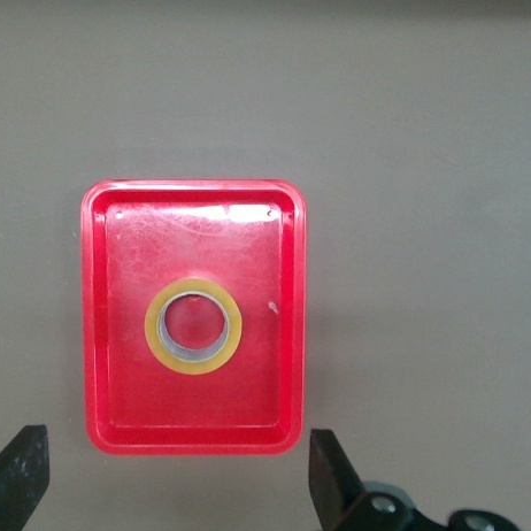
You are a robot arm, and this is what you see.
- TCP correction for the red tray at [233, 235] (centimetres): right 4.1; up 6.7
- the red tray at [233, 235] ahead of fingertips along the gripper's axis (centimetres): 39.8
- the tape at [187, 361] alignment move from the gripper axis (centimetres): left 1.4; down 7.7
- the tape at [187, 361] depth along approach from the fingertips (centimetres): 34.3
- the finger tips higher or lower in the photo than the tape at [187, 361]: lower
